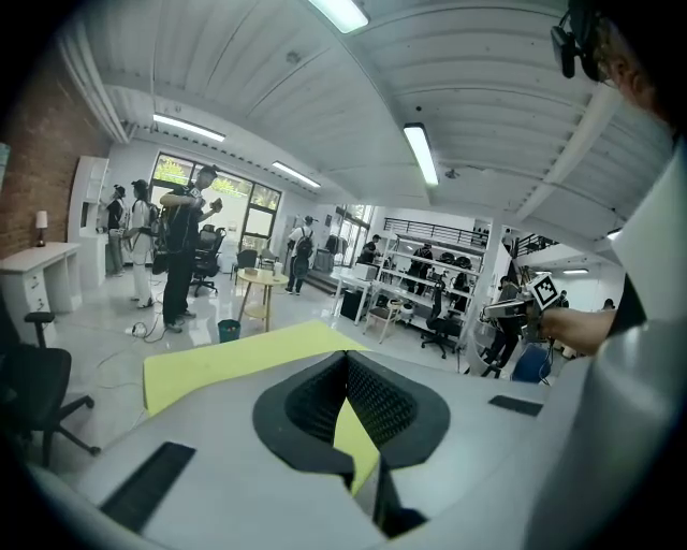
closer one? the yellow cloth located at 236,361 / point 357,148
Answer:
the yellow cloth located at 236,361
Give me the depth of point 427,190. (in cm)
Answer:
357.1 cm
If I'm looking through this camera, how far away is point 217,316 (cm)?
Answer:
229.8 cm
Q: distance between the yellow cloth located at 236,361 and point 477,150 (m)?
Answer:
3.687 m
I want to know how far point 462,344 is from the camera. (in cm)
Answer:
325.7 cm
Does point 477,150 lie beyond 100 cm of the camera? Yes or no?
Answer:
yes
